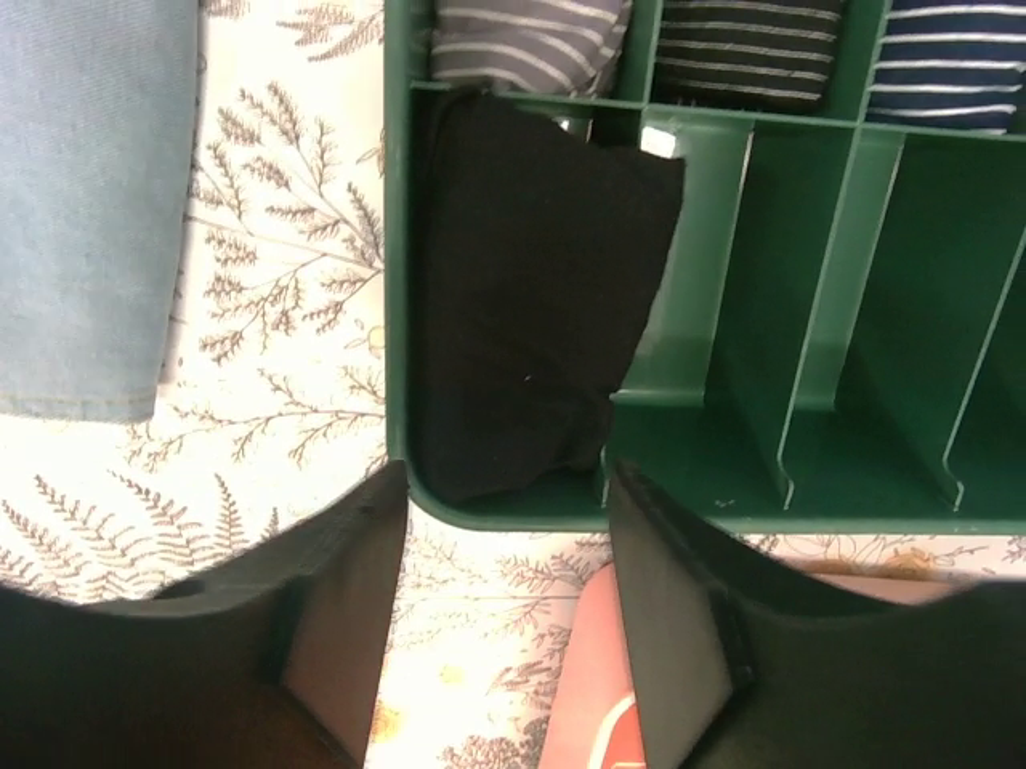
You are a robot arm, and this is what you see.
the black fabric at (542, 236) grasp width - 6 cm
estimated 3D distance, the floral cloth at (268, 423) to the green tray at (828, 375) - 24 cm
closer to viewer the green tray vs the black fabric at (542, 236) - the black fabric
